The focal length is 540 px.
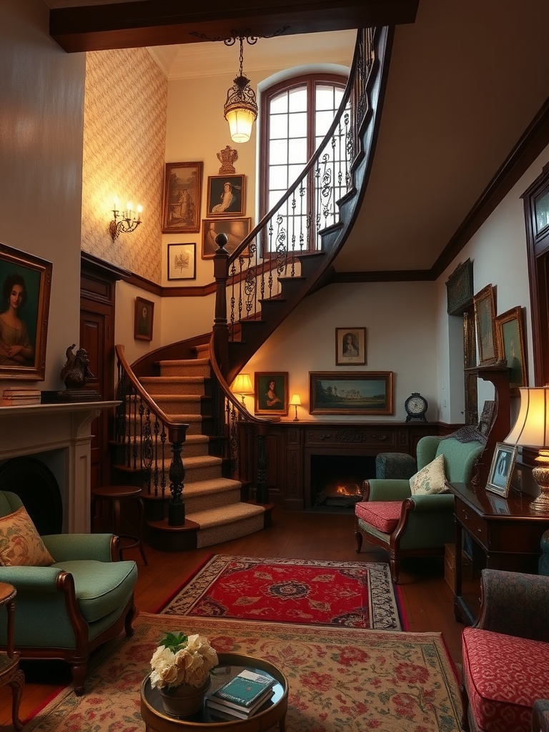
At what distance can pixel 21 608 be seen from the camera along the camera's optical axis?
267cm

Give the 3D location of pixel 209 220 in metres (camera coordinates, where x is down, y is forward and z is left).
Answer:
(-2.15, 8.05, 0.97)

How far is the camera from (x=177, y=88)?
8.27 metres

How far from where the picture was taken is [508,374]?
3.97 meters

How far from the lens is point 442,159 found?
4211mm

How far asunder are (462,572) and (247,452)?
9.32 feet

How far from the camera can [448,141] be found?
394 cm

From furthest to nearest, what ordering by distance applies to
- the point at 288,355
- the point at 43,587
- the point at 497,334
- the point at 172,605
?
the point at 288,355 → the point at 497,334 → the point at 172,605 → the point at 43,587

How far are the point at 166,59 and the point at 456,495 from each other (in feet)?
24.8

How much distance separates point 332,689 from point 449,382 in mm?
4451

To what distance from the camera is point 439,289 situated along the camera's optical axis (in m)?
7.06

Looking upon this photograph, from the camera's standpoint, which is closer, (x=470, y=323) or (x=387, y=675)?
(x=387, y=675)

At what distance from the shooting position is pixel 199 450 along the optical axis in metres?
6.02

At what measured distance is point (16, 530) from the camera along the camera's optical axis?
2912 millimetres

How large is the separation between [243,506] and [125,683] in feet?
9.78

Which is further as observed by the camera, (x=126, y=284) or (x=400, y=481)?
(x=126, y=284)

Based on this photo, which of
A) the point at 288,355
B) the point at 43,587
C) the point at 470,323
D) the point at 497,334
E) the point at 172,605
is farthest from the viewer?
the point at 288,355

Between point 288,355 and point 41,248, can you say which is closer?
point 41,248

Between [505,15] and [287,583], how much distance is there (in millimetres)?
3820

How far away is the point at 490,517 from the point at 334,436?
419 cm

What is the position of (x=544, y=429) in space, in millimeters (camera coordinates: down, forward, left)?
(330, 2805, -1392)

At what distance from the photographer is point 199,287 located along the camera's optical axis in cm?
785

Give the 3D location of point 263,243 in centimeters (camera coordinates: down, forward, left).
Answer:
(-156, 694, 14)
